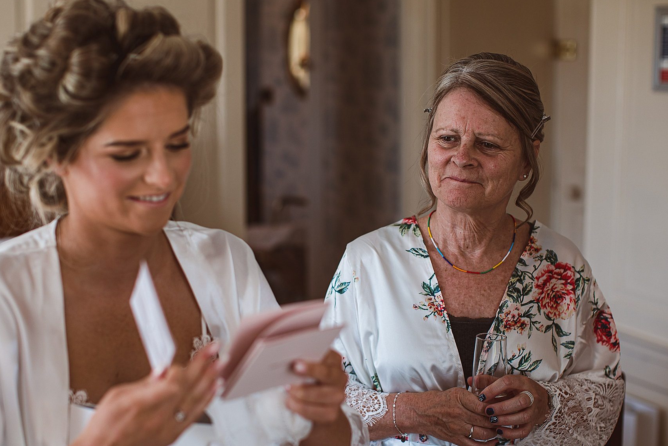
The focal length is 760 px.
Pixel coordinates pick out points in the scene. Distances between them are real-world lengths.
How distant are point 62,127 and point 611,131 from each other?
2.77 metres

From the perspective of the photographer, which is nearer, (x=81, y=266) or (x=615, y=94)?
(x=81, y=266)

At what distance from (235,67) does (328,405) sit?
3.07 metres

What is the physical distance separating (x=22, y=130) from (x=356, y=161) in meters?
4.84

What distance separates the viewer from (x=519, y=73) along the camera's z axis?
174 cm

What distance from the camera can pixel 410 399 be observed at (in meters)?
1.65

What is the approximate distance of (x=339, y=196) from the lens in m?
6.10

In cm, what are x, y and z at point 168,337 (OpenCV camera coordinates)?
(-21, 15, 96)

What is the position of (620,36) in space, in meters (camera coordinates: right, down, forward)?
(1.21, -0.79, 3.25)

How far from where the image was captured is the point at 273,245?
5.16m

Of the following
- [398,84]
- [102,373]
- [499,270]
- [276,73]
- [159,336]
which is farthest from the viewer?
[276,73]

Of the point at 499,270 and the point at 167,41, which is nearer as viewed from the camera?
the point at 167,41

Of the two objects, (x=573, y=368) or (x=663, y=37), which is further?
(x=663, y=37)

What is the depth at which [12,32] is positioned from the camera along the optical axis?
11.5 feet

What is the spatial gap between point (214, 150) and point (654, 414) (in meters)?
2.43

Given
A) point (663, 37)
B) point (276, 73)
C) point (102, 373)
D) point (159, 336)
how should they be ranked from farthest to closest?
point (276, 73), point (663, 37), point (102, 373), point (159, 336)

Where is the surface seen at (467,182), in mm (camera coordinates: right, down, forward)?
(299, -91, 1714)

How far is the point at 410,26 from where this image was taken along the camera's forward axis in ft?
15.4

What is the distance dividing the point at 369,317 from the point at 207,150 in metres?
2.42

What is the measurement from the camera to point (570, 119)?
4650 mm

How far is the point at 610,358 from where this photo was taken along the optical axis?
1.83 m

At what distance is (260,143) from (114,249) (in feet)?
16.5

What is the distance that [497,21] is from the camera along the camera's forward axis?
4685mm
